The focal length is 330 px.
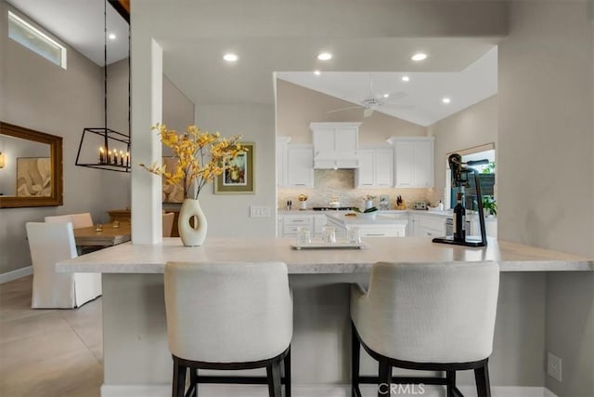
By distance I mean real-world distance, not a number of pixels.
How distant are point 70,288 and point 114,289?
7.07 ft

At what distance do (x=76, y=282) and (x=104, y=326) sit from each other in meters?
2.07

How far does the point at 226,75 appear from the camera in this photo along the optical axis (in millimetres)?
2629

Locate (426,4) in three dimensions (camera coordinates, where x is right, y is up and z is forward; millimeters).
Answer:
(769, 1153, 1945)

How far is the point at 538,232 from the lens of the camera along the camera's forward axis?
1789 mm

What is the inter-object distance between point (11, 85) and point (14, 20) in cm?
95

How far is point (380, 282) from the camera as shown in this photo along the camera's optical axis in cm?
125

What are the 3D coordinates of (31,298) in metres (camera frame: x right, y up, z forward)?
(-3.08, -1.16, 3.79)

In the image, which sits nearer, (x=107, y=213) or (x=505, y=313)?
(x=505, y=313)

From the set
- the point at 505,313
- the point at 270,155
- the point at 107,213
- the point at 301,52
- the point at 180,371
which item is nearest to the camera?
the point at 180,371

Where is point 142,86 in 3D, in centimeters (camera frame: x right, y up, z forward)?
(-95, 69, 201)

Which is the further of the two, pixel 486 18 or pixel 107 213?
pixel 107 213

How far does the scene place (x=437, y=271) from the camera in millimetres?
1194

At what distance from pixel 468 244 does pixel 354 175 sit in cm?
551

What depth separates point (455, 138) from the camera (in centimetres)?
606

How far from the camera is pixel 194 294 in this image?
1228mm

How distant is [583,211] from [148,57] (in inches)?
96.6

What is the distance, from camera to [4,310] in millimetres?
3381

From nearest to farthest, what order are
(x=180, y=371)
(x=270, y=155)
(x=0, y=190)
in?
1. (x=180, y=371)
2. (x=270, y=155)
3. (x=0, y=190)

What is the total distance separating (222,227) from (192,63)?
179cm

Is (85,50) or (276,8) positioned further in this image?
(85,50)

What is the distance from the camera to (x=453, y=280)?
1.20 metres

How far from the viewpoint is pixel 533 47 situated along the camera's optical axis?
180 cm
